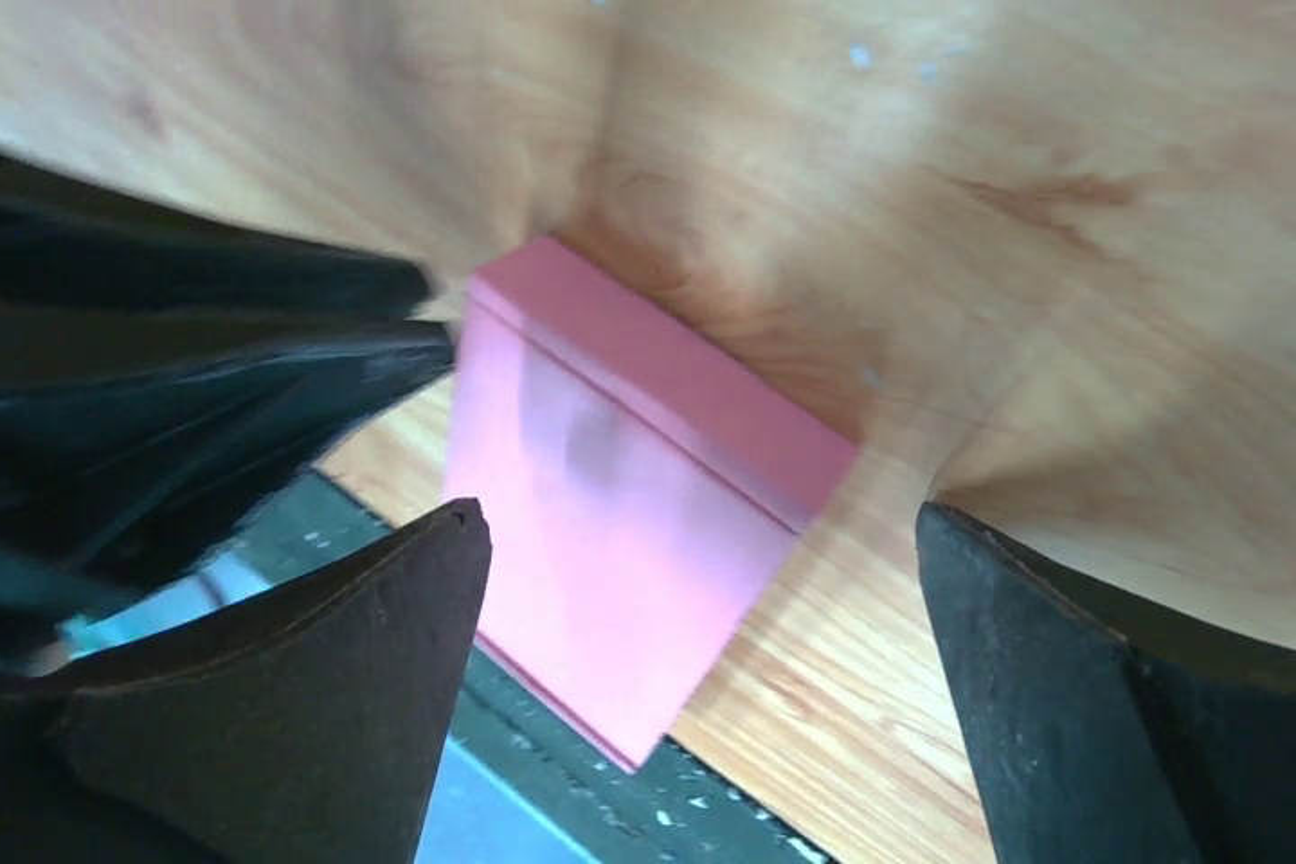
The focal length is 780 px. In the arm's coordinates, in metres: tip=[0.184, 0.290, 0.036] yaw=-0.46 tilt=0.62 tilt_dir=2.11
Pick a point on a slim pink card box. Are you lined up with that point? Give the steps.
Slim pink card box: pixel (648, 472)
Spot straight below the gripper: (685, 516)
Error right in the image: about -0.008 m
Error up in the image: about 0.007 m
Image right, in the arm's axes = (cos(yaw), sin(yaw)) = (cos(-0.46), sin(-0.46)) = (0.896, -0.444)
Image up, in the arm's axes = (-sin(yaw), cos(yaw)) = (0.444, 0.896)
Move = error right * image right + error up * image up = -0.008 * (0.896, -0.444) + 0.007 * (0.444, 0.896) = (-0.004, 0.010) m
Target = tip + move = (0.184, 0.290) + (-0.004, 0.010) = (0.180, 0.300) m
Distance to move = sqrt((-0.004)^2 + 0.010^2) = 0.011 m
Lined up (within 0.02 m)? 0.011 < 0.02, so yes
